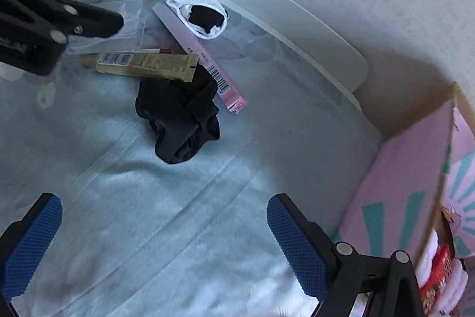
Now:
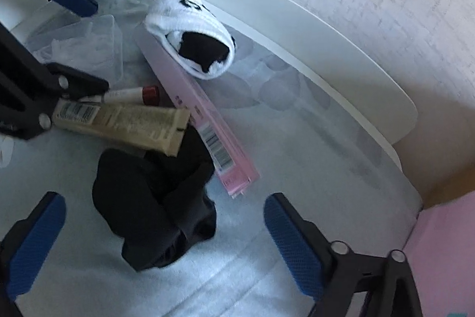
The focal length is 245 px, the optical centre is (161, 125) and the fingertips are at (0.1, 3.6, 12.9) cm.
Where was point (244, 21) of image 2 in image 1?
[234, 1]
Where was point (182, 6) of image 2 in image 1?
out of view
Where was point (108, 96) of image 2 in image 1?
[135, 51]
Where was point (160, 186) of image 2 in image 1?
[183, 99]
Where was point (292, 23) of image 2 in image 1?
[269, 3]
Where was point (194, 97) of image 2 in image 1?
[200, 48]
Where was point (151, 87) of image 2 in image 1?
[166, 48]
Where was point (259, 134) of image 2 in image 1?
[245, 76]
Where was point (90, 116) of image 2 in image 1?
[126, 60]
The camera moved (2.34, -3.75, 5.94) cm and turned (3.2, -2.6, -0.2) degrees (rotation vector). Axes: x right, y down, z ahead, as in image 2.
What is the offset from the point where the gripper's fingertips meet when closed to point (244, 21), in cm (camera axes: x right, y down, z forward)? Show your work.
In image 1: (234, 1)
Lens distortion: too large to triangulate
Estimated depth ≈ 17.5 cm
Right of the camera ≈ 6.6 cm
Down from the camera ≈ -8.3 cm
From the fingertips = (right, down, depth) - fingertips = (6.6, -8.3, 17.5) - (0.1, 3.6, 12.9) = (6.5, -11.9, 4.6) cm
Between the fingers? no
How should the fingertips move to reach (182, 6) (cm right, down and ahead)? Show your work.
In image 1: out of view, so can't triangulate
Estimated depth ≈ 13.8 cm
Right of the camera ≈ 1.3 cm
Down from the camera ≈ -7.3 cm
From the fingertips = (right, down, depth) - fingertips = (1.3, -7.3, 13.8) - (0.1, 3.6, 12.9) = (1.2, -10.9, 0.9) cm
Between the fingers? no
